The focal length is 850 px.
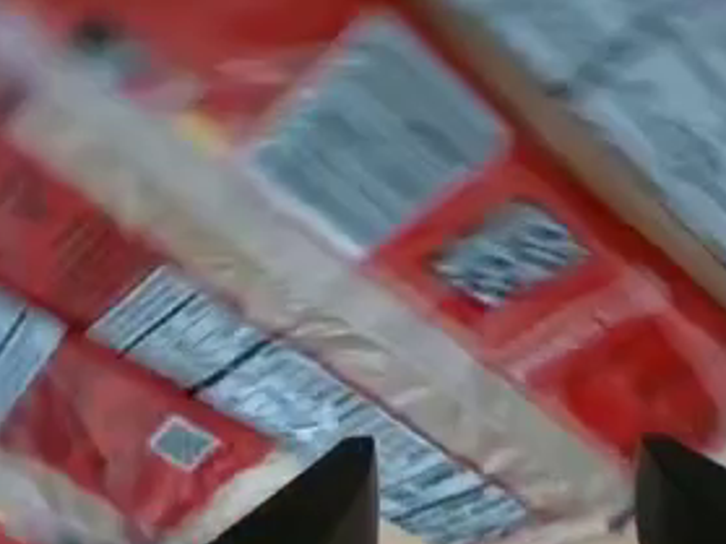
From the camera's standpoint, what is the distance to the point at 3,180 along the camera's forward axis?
0.507ft

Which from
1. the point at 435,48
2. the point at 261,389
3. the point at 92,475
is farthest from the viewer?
the point at 92,475

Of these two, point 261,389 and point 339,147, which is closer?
point 339,147

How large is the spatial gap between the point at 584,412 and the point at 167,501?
0.105 meters

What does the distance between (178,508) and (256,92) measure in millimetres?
120

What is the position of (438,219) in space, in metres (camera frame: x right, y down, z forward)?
(0.013, -0.009, 0.147)

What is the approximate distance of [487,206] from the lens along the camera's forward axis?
5.67 inches

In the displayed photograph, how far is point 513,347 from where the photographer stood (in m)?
0.164

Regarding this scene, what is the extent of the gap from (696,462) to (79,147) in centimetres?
11.0

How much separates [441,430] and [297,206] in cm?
6.9

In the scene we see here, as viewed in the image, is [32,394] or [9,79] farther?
[32,394]

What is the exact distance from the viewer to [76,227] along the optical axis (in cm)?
15.8

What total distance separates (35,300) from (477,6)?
0.103 m

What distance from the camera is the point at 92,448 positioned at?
0.199 metres

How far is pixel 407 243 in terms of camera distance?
0.151m

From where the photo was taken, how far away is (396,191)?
0.144 metres

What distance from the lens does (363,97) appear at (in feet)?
0.439

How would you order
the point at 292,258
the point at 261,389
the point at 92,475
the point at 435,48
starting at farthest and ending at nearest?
the point at 92,475 > the point at 261,389 > the point at 292,258 > the point at 435,48

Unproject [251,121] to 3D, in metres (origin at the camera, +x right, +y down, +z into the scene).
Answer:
(-0.018, -0.024, 0.139)

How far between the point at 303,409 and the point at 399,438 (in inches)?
0.91

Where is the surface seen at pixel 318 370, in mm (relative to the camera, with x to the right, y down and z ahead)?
(-9, 21, 179)

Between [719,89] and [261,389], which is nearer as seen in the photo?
[719,89]

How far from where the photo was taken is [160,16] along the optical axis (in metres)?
0.131
